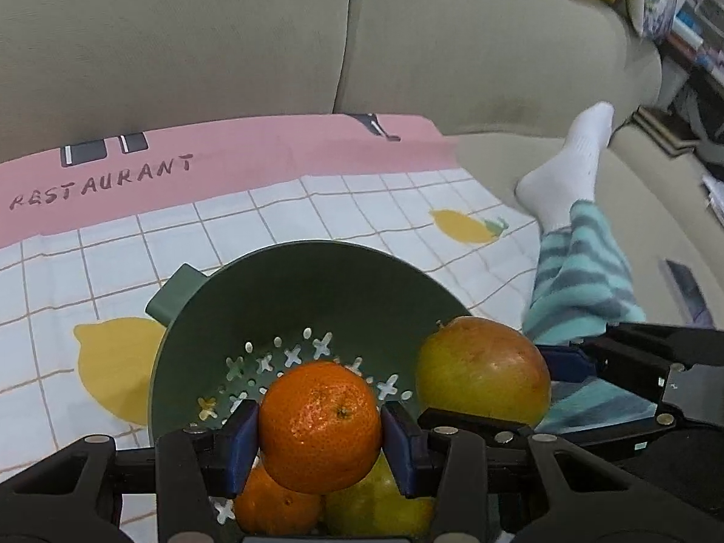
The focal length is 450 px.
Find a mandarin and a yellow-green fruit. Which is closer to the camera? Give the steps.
Mandarin: at (321, 434), depth ≈ 13.0 cm
Yellow-green fruit: at (476, 366), depth ≈ 18.3 cm
Depths: 13.0 < 18.3
Closer: mandarin
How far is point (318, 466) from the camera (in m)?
0.130
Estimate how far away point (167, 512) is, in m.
0.066
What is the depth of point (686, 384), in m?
0.134
